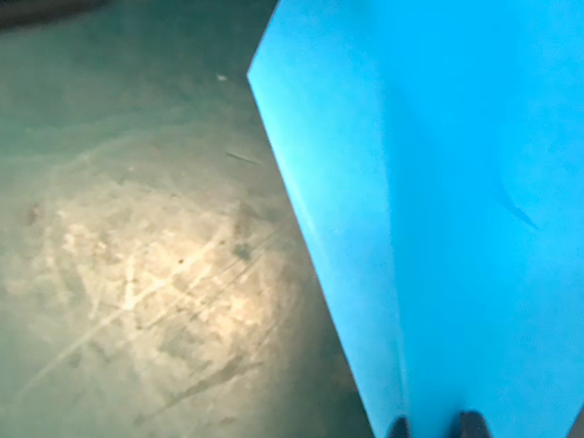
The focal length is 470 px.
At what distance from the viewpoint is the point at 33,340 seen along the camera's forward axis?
128 mm

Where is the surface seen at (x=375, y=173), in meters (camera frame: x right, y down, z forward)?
(0.019, -0.010, 0.103)

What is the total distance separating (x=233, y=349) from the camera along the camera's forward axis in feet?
0.39

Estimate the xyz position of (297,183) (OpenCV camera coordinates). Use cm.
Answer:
(0.2, -0.8, 11.0)

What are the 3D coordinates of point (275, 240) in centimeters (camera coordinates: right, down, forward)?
(-0.2, 0.4, 11.4)

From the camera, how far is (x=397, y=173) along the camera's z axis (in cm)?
10.2

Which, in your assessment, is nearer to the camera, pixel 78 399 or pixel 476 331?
pixel 476 331

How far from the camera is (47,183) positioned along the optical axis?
12.1 cm

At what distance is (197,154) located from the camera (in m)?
0.11

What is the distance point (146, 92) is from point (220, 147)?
0.02 m

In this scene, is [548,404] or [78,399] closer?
[548,404]

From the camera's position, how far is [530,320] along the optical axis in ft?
0.34

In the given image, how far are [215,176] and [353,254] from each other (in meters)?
0.04

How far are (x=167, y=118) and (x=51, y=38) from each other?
0.092ft

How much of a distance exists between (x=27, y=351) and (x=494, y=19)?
12.6 centimetres

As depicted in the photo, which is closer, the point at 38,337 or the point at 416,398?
the point at 416,398

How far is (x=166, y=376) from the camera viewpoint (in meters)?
0.12

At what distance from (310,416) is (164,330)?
3.9 cm

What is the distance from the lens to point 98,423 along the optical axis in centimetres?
12.9

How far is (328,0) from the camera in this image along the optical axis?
0.330 ft

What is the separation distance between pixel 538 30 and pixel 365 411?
0.09m
